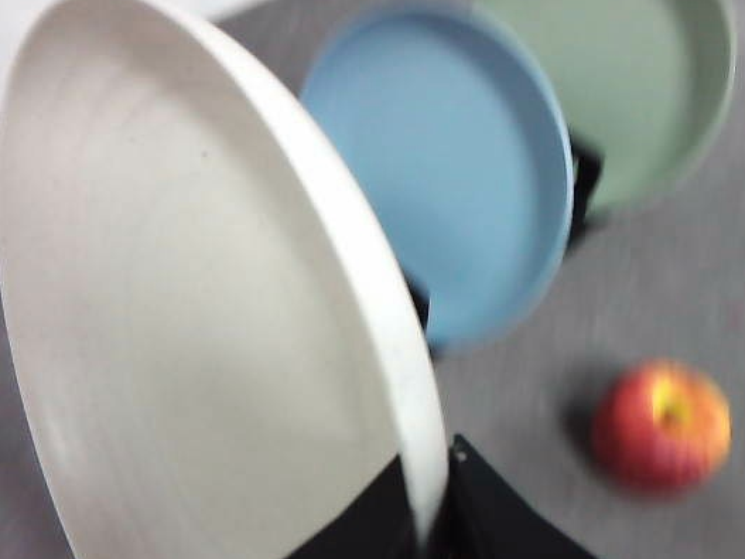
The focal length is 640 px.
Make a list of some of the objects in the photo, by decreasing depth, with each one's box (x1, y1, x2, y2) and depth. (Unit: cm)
- blue plate: [303, 0, 573, 347], 36.4 cm
- red apple: [592, 361, 731, 492], 33.8 cm

